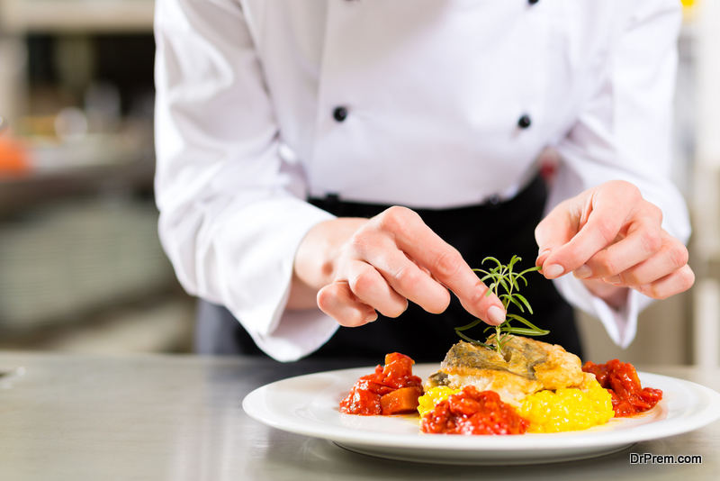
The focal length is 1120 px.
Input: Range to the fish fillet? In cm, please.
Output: The camera is 65.0 centimeters from the fish fillet.
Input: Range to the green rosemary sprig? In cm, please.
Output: The camera is 69.3 centimeters from the green rosemary sprig.
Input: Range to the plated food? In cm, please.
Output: The camera is 63.3 centimeters from the plated food.
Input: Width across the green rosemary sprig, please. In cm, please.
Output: The green rosemary sprig: about 4.8 centimeters.
